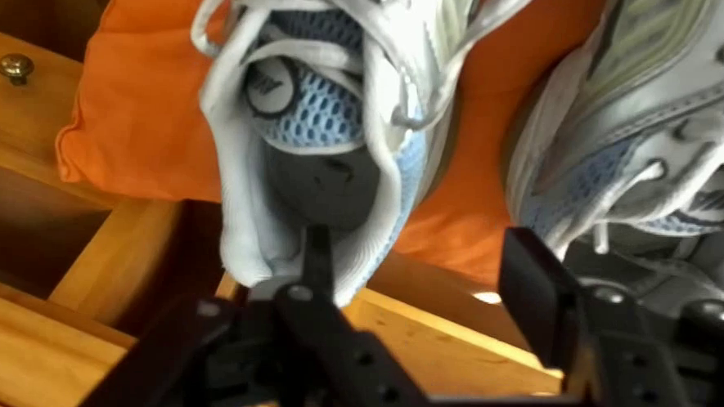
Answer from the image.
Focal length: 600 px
### Let me check the distance from the spot at <621, 170> to the spot at <567, 306>. Answer in cm.
Roughly 5.3 cm in a straight line.

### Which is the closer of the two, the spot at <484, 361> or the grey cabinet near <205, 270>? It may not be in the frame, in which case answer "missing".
missing

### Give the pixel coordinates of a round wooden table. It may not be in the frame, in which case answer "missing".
missing

### Locate a shoe with one point. It may not be in the frame, in which case answer "missing".
<308, 105>

